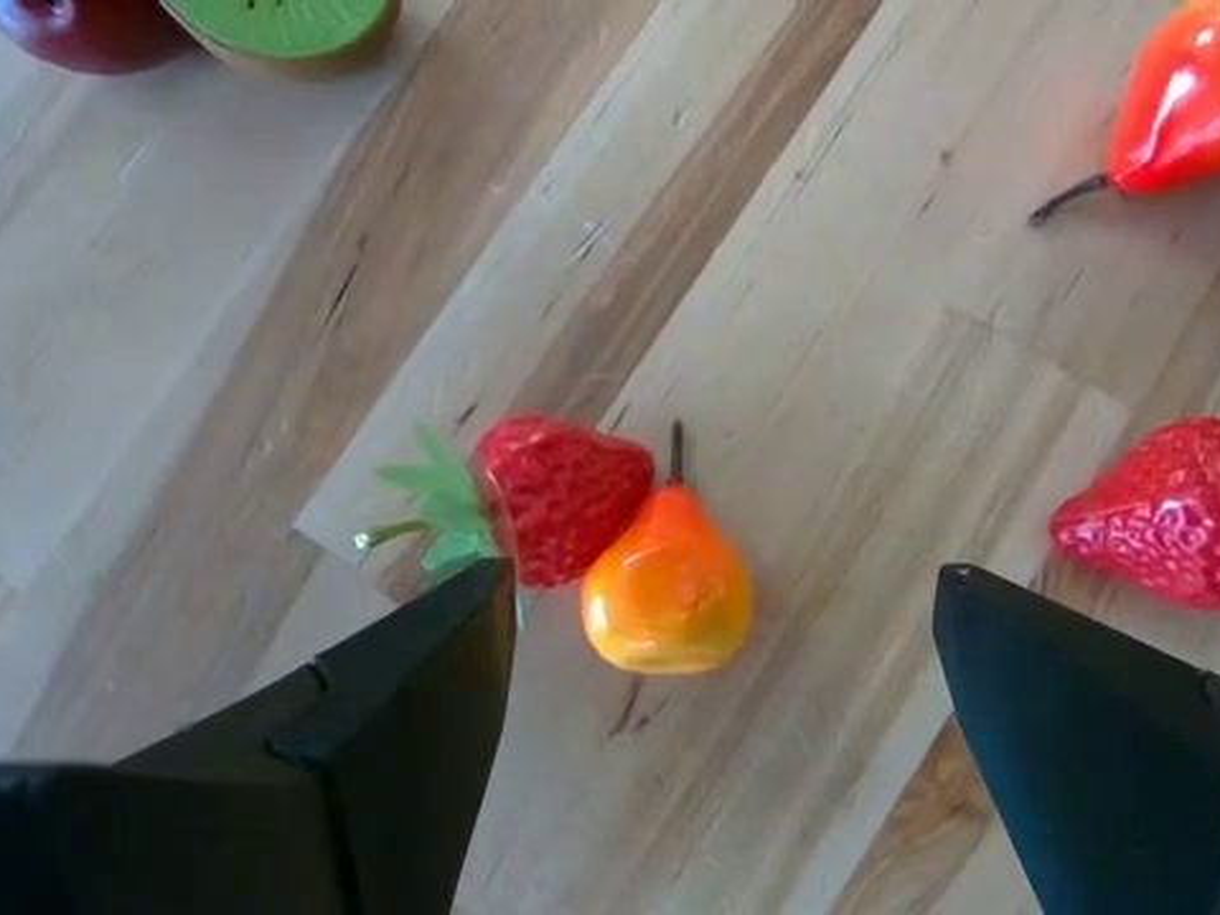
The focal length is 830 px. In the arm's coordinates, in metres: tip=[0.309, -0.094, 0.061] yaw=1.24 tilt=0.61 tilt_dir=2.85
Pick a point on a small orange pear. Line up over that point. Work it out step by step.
Small orange pear: at (667, 585)
Going straight down, the gripper lands at: (712, 621)
Gap right in the picture: about -0.007 m
Gap up in the picture: about 0.006 m
Picture right, in the arm's axes = (cos(yaw), sin(yaw)) = (cos(1.24), sin(1.24)) = (0.325, 0.946)
Picture up, in the arm's axes = (-sin(yaw), cos(yaw)) = (-0.946, 0.325)
Move = gap right * picture right + gap up * picture up = -0.007 * (0.325, 0.946) + 0.006 * (-0.946, 0.325) = (-0.008, -0.005) m
New position = tip + move = (0.309, -0.094) + (-0.008, -0.005) = (0.301, -0.099) m
Length of the move = sqrt((-0.008)^2 + (-0.005)^2) = 0.009 m
Lined up already (within 0.02 m)? 0.009 < 0.02, so yes
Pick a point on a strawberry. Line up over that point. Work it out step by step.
Strawberry: at (552, 496)
Going straight down, the gripper lands at: (712, 621)
Gap right in the picture: about -0.026 m
Gap up in the picture: about 0.022 m
Picture right, in the arm's axes = (cos(yaw), sin(yaw)) = (cos(1.24), sin(1.24)) = (0.325, 0.946)
Picture up, in the arm's axes = (-sin(yaw), cos(yaw)) = (-0.946, 0.325)
Move = gap right * picture right + gap up * picture up = -0.026 * (0.325, 0.946) + 0.022 * (-0.946, 0.325) = (-0.029, -0.017) m
New position = tip + move = (0.309, -0.094) + (-0.029, -0.017) = (0.280, -0.111) m
Length of the move = sqrt((-0.029)^2 + (-0.017)^2) = 0.034 m
Lined up already (within 0.02 m)? 0.034 >= 0.02, so no
